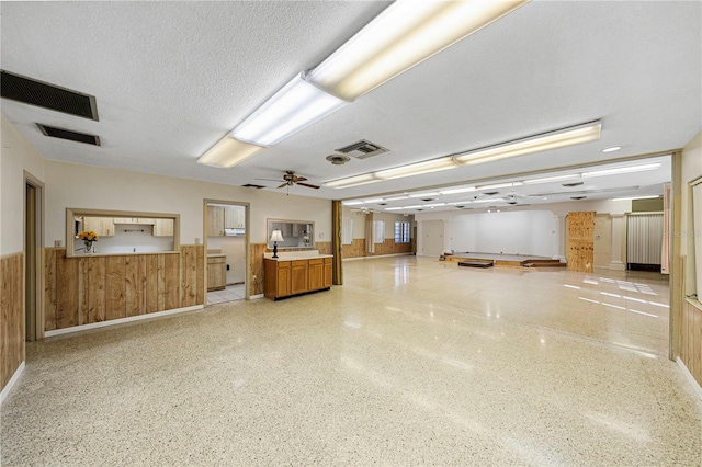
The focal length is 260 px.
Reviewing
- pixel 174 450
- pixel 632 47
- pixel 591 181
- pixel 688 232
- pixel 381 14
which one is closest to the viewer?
pixel 381 14

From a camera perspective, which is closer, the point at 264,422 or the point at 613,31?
the point at 613,31

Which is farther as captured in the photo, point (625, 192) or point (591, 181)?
point (625, 192)

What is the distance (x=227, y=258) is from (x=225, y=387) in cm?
513

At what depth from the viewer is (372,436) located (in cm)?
175

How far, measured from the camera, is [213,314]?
4.49m

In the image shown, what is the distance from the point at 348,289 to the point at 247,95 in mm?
5092

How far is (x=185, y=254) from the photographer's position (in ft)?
15.5

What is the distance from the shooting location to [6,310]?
7.41 feet

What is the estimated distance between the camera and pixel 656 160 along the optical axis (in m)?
3.57

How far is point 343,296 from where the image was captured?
566cm

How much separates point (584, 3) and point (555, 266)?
11312mm

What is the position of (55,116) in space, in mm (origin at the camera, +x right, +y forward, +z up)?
(-2593, 2246, 1025)

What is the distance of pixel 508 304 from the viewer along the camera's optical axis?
16.2 feet

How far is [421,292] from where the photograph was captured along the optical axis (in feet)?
19.6

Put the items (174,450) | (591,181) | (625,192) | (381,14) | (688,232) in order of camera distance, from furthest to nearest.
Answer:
(625,192), (591,181), (688,232), (174,450), (381,14)

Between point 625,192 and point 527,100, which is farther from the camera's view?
point 625,192

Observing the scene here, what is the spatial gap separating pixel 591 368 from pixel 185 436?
3.71m

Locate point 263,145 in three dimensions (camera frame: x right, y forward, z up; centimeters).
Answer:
(-94, 276, 95)

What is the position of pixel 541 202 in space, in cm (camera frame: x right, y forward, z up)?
(666, 896, 109)

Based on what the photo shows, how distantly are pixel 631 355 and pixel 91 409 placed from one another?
5314 millimetres

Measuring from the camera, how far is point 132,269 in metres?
4.17

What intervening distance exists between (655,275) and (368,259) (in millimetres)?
9712
